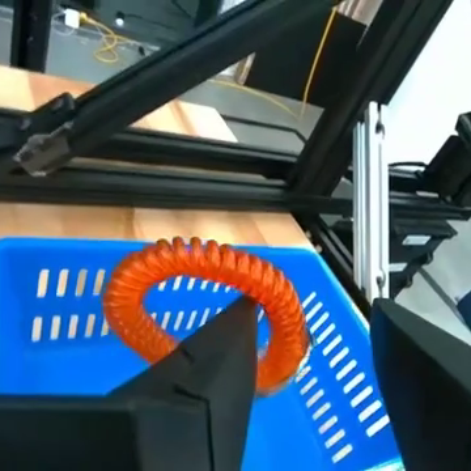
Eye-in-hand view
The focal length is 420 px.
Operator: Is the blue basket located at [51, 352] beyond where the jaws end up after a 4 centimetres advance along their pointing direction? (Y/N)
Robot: Y
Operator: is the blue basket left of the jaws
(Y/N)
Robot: Y
